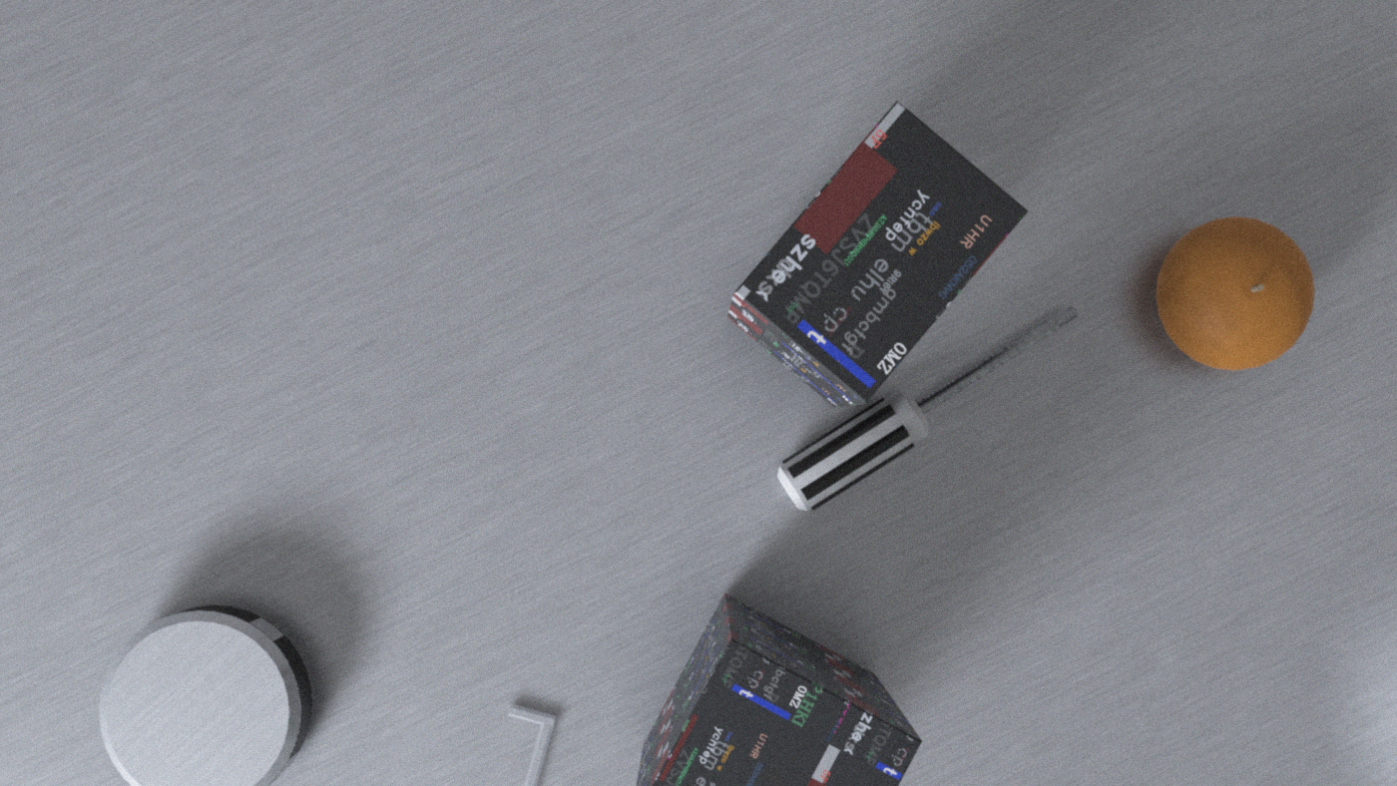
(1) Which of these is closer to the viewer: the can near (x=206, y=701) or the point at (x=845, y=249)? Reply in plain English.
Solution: Weighing the can near (x=206, y=701) against the point at (x=845, y=249) for camera distance, the nearer is the point at (x=845, y=249).
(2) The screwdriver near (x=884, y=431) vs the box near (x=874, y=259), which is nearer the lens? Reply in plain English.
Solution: Out of the screwdriver near (x=884, y=431) and the box near (x=874, y=259), closest to the camera is the box.
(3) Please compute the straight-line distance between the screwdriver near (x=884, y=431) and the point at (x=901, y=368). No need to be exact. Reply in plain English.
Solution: The screwdriver near (x=884, y=431) and the point at (x=901, y=368) are 37 millimetres apart.
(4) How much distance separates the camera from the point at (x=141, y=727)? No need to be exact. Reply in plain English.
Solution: The point at (x=141, y=727) has a depth from the camera of 851 millimetres.
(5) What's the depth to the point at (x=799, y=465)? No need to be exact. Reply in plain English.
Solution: Looking through the camera, the point at (x=799, y=465) is about 865 millimetres away.
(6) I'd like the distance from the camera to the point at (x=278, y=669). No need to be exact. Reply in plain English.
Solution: Seen from the camera, the point at (x=278, y=669) lies at a depth of 852 millimetres.
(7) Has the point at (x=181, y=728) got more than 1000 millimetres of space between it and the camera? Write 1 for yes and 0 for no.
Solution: 0
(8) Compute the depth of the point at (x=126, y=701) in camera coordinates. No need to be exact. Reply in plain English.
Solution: In camera coordinates, the point at (x=126, y=701) has a depth of 851 millimetres.
